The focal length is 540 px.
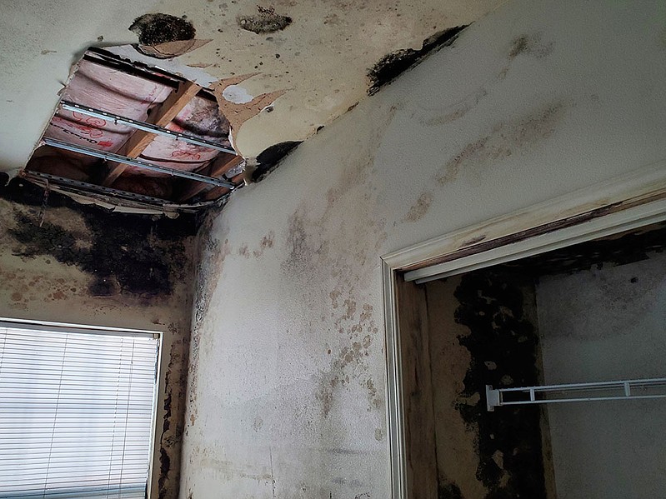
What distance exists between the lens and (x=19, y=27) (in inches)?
70.6

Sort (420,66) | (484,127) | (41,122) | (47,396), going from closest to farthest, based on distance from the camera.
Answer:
1. (484,127)
2. (420,66)
3. (41,122)
4. (47,396)

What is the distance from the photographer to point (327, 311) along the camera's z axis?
6.98 ft

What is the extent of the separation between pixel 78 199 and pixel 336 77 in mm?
1877

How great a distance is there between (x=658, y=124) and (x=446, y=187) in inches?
24.6

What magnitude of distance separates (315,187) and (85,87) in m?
1.07

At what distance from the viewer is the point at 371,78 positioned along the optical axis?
2055mm

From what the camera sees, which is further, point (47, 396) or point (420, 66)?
point (47, 396)

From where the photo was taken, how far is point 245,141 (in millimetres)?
2513

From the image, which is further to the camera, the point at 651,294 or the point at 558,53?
the point at 651,294

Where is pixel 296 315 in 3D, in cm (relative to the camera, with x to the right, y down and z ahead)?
(-16, 28, 231)

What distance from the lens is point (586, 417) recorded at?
2.14 m

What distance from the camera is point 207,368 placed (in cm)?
299

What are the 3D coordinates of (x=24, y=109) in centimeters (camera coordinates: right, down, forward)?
(-129, -59, 226)

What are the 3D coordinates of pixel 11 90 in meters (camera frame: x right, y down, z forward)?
(-1.27, -0.63, 2.13)

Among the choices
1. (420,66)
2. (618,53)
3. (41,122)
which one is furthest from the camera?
(41,122)

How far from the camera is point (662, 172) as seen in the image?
1.17 m

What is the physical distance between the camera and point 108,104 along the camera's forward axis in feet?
8.05

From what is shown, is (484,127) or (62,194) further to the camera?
(62,194)

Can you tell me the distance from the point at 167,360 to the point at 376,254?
1.81 metres

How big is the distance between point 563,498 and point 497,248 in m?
1.21

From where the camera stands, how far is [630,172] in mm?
1231

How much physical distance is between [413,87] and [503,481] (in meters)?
1.48
